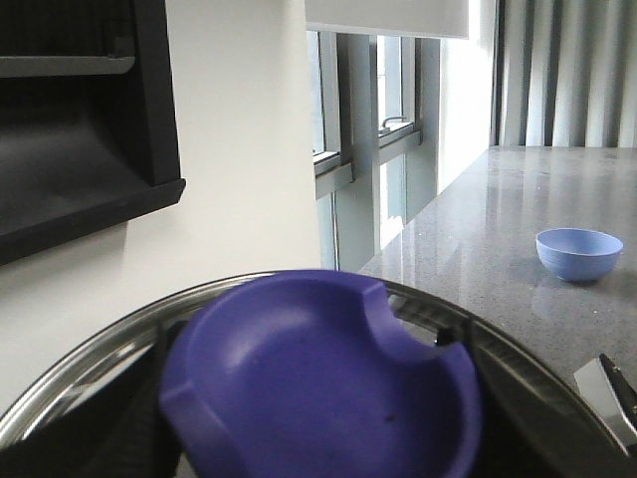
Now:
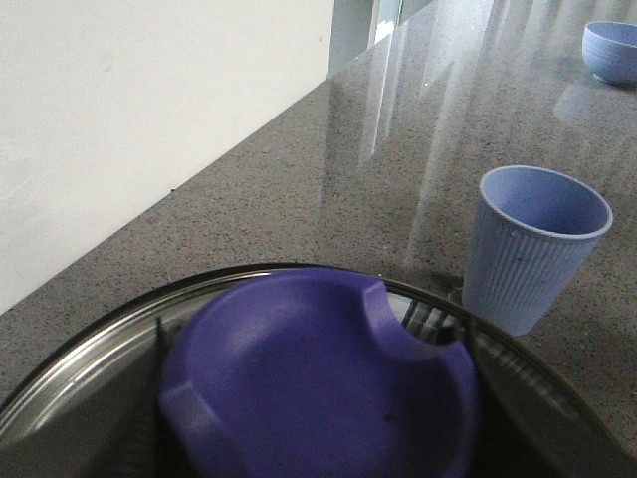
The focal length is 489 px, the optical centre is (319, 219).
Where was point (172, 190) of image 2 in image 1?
hidden
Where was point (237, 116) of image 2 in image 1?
hidden
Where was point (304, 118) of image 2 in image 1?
hidden
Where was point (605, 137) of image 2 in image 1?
[558, 342]
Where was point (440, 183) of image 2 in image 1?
hidden
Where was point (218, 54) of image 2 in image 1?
hidden
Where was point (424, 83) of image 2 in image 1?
hidden
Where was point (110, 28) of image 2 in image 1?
hidden
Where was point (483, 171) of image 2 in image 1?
hidden
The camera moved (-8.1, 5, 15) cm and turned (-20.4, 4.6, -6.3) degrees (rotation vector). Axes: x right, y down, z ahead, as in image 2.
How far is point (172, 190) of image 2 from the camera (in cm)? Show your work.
In image 1: hidden, so can't triangulate
Depth ≈ 46.0 cm
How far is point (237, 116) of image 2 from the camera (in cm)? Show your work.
In image 1: hidden, so can't triangulate
Depth ≈ 52.8 cm
